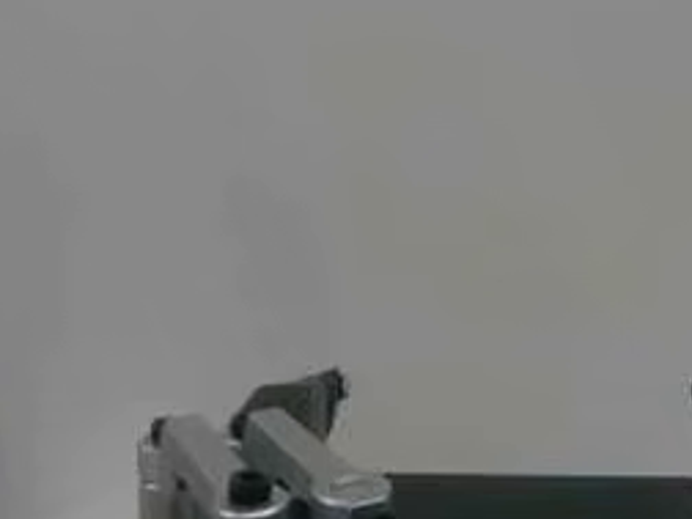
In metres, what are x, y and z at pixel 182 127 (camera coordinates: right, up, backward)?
(-0.121, 0.101, -0.709)

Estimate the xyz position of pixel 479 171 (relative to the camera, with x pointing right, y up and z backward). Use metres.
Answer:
(0.100, 0.066, -0.668)

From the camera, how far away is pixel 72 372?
0.771 m

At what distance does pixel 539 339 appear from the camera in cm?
68.6

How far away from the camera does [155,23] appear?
69.5 cm

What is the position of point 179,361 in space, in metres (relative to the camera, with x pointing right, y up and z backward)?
(-0.127, -0.078, -0.750)

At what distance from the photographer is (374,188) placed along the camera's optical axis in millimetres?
688

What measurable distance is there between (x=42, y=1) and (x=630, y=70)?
1.457 feet

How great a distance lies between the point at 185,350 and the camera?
2.450ft

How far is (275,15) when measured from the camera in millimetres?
675

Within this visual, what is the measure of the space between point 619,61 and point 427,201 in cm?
17.6

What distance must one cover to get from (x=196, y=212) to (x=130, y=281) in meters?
0.078

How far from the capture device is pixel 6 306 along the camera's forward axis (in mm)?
770

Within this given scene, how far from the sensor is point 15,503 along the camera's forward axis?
80.5cm

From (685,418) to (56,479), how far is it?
50.6 centimetres

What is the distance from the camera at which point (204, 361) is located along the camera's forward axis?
746 mm

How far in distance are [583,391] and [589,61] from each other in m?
0.250

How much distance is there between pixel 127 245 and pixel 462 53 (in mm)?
300
